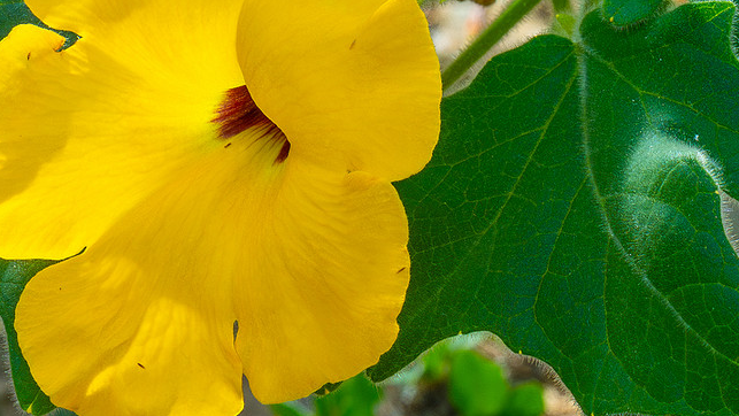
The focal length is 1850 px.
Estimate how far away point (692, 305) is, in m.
0.228
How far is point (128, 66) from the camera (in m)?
0.245
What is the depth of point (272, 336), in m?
0.240
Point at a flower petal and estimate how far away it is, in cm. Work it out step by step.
Position in the image: (158, 299)
Edge pixels: (81, 415), (262, 139)
Apparent size = sqrt((262 - 81)^2 + (415 - 139)^2) = 330 px
Physical size ≈ 4.3 cm
Depth = focal length * physical size / apparent size = 1850 * 4.3 / 330 = 24.1 cm
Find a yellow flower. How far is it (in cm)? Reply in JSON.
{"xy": [200, 149], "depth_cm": 24.9}
